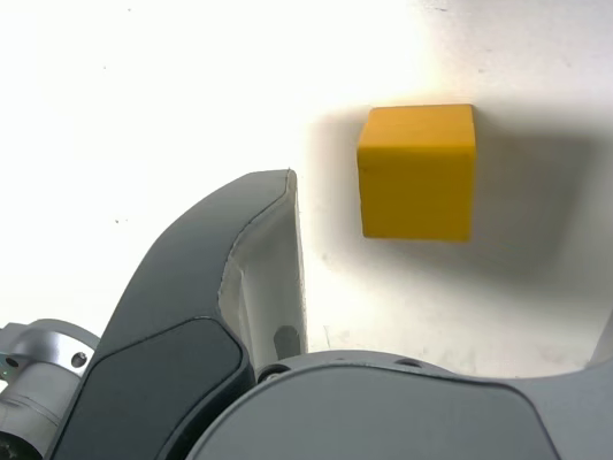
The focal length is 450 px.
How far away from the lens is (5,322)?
0.374 meters

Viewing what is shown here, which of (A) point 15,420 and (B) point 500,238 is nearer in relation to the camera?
(B) point 500,238

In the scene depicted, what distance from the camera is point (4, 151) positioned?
10.22 inches

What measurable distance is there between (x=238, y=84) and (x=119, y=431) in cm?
16.6

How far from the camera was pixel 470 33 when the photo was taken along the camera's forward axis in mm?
164

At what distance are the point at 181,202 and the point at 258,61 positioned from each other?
95 millimetres

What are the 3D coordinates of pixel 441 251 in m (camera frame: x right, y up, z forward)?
(0.066, -0.010, 0.223)

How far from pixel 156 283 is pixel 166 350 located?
0.052 ft

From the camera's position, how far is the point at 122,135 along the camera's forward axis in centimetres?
23.1

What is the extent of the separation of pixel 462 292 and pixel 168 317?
0.191m

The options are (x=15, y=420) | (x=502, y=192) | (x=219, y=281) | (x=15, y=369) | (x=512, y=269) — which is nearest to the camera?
(x=219, y=281)

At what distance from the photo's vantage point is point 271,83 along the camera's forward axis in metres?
0.195

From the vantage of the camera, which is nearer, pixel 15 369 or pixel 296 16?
pixel 296 16

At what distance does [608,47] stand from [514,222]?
0.078m

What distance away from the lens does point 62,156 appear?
250mm

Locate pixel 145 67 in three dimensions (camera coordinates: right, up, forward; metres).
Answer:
(-0.076, 0.076, 0.205)

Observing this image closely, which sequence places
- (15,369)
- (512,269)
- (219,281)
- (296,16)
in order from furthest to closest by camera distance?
(15,369) > (512,269) > (296,16) > (219,281)

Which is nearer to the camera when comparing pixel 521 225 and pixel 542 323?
pixel 521 225

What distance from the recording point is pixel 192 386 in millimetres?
65

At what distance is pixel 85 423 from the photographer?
0.203 ft

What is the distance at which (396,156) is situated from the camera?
15.8cm

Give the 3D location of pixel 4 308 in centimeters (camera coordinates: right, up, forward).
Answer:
(-25.1, -6.5, 36.2)
